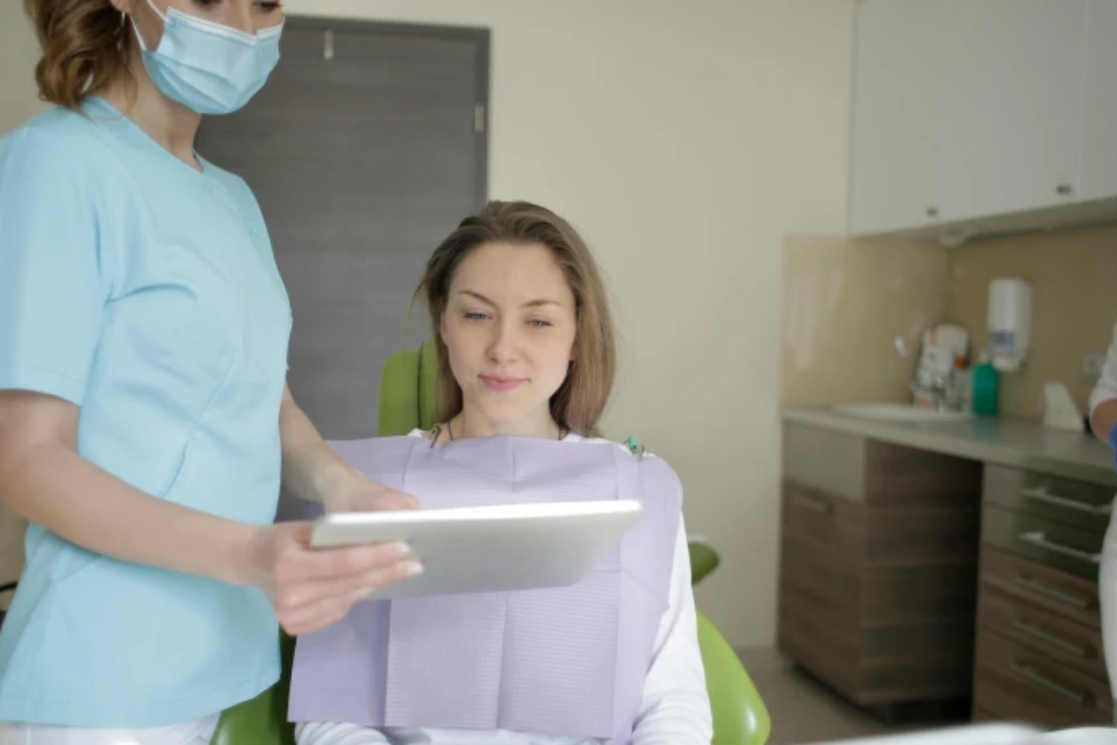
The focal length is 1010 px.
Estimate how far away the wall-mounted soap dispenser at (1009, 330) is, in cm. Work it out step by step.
Endpoints: (1009, 277), (1009, 372)
Physical span ~ 31.8 cm
Span in the image = 372 - 277 = 95 px
Distance = focal length * physical span / span in the image = 1010 * 31.8 / 95 = 338.1 cm
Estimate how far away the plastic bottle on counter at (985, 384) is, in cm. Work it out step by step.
Endpoints: (986, 352), (984, 416)
Physical span ~ 22.6 cm
Span in the image = sqrt((986 - 984)**2 + (416 - 352)**2) = 64 px
Distance = focal length * physical span / span in the image = 1010 * 22.6 / 64 = 356.7 cm
